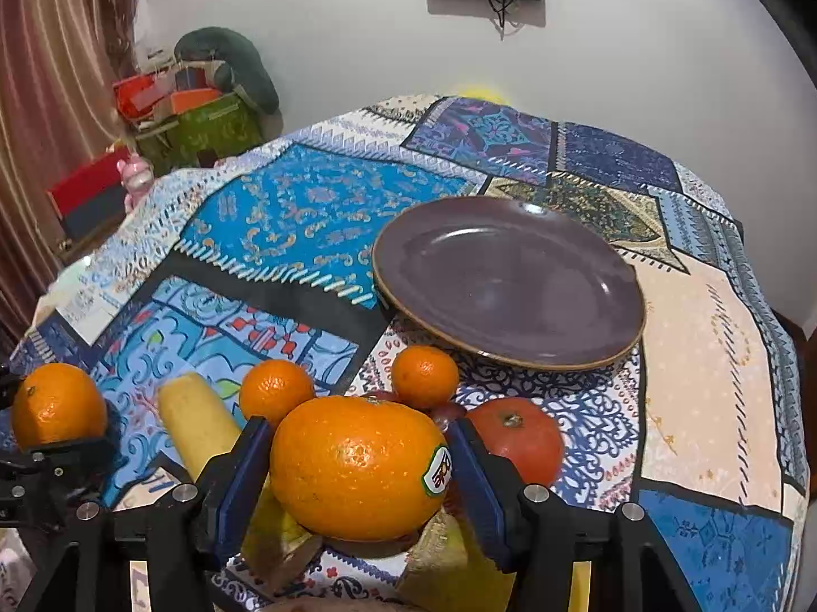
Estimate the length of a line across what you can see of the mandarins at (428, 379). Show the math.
Actual size: about 3.4 cm
Endpoints: (392, 364), (456, 391)
Apparent size = sqrt((456 - 392)^2 + (391 - 364)^2) = 69 px
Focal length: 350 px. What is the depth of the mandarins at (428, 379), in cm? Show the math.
Depth = focal length * actual size / apparent size = 350 * 3.4 / 69 = 17.2 cm
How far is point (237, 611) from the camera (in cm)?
10.4
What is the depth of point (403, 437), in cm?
10.1
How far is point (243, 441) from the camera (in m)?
0.098
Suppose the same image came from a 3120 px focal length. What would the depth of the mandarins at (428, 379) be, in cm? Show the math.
Depth = focal length * actual size / apparent size = 3120 * 3.4 / 69 = 153.7 cm
